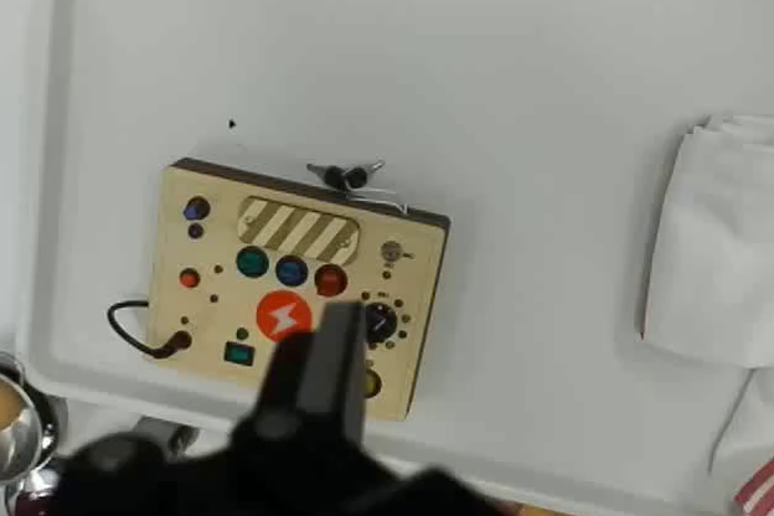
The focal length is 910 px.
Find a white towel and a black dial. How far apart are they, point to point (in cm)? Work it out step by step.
White towel: at (736, 256), depth ≈ 57.6 cm
Black dial: at (382, 309), depth ≈ 61.8 cm
Offset in the image plane ≈ 22.9 cm
Depth offset = 61.8 - 57.6 = 4.2 cm
Straight-line distance = sqrt(offset in the image plane^2 + depth offset^2) = sqrt(22.9^2 + 4.2^2) = 23.3 cm
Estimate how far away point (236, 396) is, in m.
0.685
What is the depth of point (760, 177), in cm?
56.7
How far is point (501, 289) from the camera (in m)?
0.633
